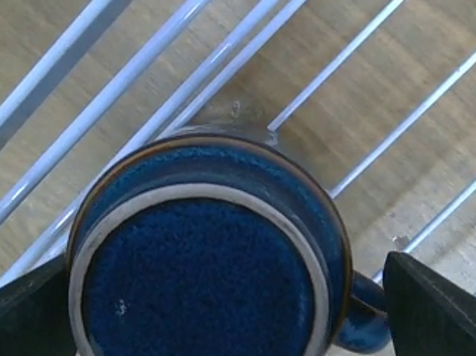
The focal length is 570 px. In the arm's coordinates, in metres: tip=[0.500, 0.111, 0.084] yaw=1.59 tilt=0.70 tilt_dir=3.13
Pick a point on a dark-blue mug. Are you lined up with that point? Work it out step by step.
Dark-blue mug: at (215, 283)
Going straight down, the gripper lands at: (234, 268)
Gap right in the image ≈ -0.003 m
Gap up in the image ≈ 0.010 m (measured in the arm's xy plane; from this camera angle, the point appears below the landing spot)
Image right, in the arm's axes = (cos(yaw), sin(yaw)) = (cos(1.59), sin(1.59)) = (-0.019, 1.000)
Image up, in the arm's axes = (-sin(yaw), cos(yaw)) = (-1.000, -0.019)
Move = gap right · image right + gap up · image up = -0.003 · (-0.019, 1.000) + 0.010 · (-1.000, -0.019) = (-0.010, -0.003) m
Goal = tip + move = (0.500, 0.111) + (-0.010, -0.003) = (0.490, 0.108) m
Length of the move = √((-0.010)² + (-0.003)²) = 0.010 m
Lined up (within 0.02 m)? 0.010 < 0.02, so yes
